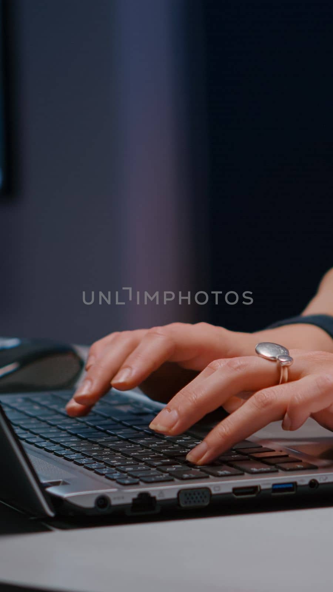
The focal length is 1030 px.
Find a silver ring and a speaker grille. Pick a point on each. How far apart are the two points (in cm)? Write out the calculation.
Silver ring: pixel (276, 357), depth ~ 59.5 cm
Speaker grille: pixel (47, 469), depth ~ 51.5 cm
Offset across the image ~ 13.4 cm
Depth offset = 59.5 - 51.5 = 8.0 cm
Distance = sqrt(offset across the image**2 + depth offset**2) = sqrt(13.4**2 + 8.0**2) = 15.6 cm
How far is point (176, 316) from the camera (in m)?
0.688
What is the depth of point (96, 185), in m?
0.835
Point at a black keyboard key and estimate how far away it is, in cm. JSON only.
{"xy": [254, 467], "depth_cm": 50.9}
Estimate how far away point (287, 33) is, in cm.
71.2
